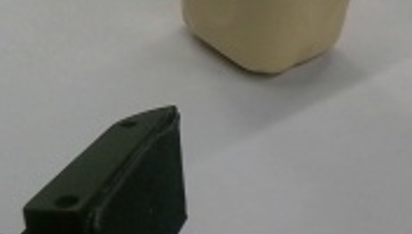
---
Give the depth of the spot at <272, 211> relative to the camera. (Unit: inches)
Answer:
9.0
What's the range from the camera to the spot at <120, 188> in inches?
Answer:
3.0
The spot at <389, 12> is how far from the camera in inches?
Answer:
15.1
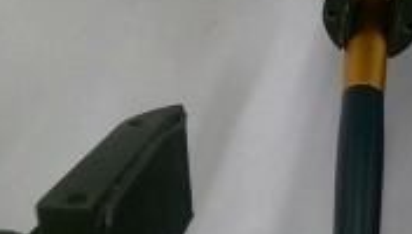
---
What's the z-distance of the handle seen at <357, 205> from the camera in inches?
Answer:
4.3
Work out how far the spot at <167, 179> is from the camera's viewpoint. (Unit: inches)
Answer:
3.8
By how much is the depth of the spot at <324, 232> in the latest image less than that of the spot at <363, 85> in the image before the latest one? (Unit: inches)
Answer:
3.9
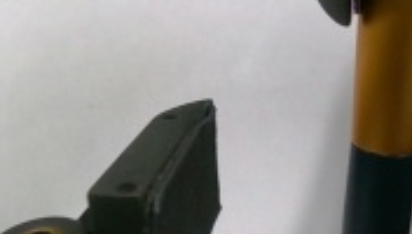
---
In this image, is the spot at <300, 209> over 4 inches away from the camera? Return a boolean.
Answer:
true
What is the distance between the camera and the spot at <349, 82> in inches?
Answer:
12.9
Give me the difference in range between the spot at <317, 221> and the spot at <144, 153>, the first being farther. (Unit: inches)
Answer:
6.0
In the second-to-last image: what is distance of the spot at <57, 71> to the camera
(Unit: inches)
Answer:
9.9
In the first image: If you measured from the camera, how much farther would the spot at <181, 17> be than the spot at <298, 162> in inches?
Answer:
3.9
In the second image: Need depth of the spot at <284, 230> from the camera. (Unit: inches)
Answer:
8.2
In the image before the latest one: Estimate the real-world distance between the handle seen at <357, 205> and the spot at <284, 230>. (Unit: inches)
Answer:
4.1
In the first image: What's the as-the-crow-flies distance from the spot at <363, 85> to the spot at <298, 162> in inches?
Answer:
3.4
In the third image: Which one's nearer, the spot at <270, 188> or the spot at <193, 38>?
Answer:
spot at <270, 188>
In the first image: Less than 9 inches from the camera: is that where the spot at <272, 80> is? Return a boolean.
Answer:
false
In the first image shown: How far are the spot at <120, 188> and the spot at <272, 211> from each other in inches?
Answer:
6.4
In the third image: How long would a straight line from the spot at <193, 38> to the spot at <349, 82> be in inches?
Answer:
4.2
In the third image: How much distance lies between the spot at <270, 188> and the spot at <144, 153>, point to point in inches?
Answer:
6.8
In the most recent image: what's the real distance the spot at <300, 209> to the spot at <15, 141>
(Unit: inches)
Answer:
5.3
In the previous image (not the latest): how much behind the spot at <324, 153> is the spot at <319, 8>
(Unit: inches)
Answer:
2.1
